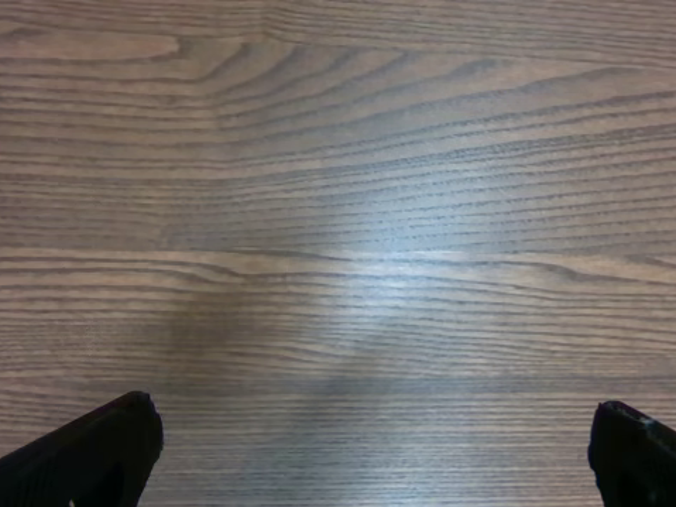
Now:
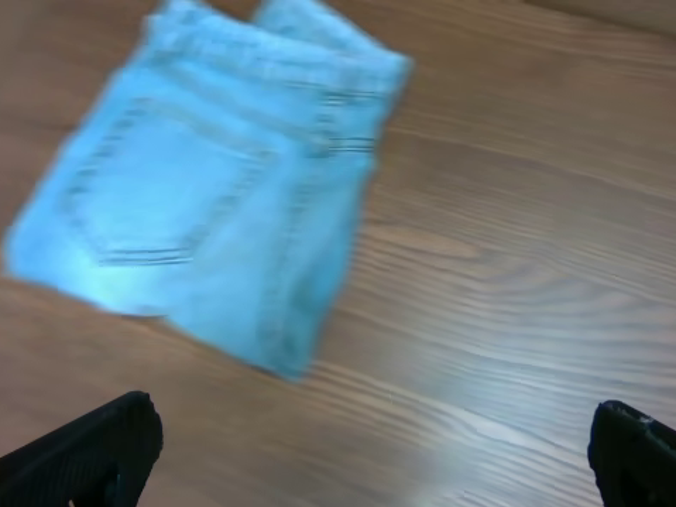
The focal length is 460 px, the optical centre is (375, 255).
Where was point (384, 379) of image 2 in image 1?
[93, 246]
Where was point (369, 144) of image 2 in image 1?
out of view
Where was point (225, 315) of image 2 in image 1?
out of view
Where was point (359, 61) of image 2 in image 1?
out of view
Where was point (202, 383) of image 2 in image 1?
out of view
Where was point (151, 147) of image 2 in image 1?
out of view
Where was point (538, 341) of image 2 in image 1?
[282, 139]
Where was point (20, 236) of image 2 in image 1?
out of view
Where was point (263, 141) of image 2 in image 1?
out of view
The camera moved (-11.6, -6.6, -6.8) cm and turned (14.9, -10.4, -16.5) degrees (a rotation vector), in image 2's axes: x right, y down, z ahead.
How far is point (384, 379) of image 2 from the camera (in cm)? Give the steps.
Match in image 1: (93, 246)
Lens distortion: small
Without the rotation = (93, 246) rotated by (-14.9, 10.4, 16.5) degrees = (191, 299)
Disparity in x = 191 - 384 = -193 px
Pixels from centre = 191 - 375 = -184 px
Depth = (focal length * move right - pixels from centre * move ahead) / disparity = (460 * (-11.6) - (-184) * (-6.8)) / (-193) = (-5336 - 1251.2) / (-193) = -6587.2 / (-193) = 34.1 cm
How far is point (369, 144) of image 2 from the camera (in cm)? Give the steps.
Match in image 1: out of view, so can't triangulate
Depth by eye ≈ 36.3 cm
